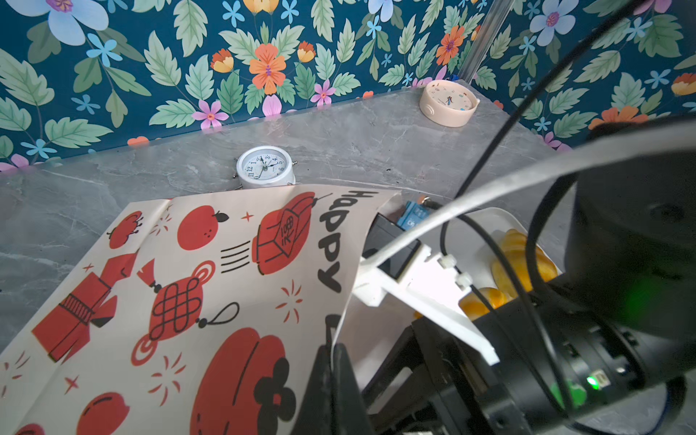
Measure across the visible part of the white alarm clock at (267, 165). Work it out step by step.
Physical span: about 8.1 cm
Edge pixels: (236, 169), (293, 163)
Span in the image = sqrt((293 - 236)^2 + (169 - 163)^2) = 57 px
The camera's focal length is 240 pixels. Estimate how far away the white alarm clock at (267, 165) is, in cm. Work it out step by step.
Distance = focal length * physical span / span in the image = 240 * 8.1 / 57 = 34.1 cm
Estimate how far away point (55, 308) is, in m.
0.213
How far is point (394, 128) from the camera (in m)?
0.530
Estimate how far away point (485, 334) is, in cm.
13.7
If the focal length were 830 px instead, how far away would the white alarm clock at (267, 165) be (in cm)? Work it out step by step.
Distance = focal length * physical span / span in the image = 830 * 8.1 / 57 = 117.9 cm
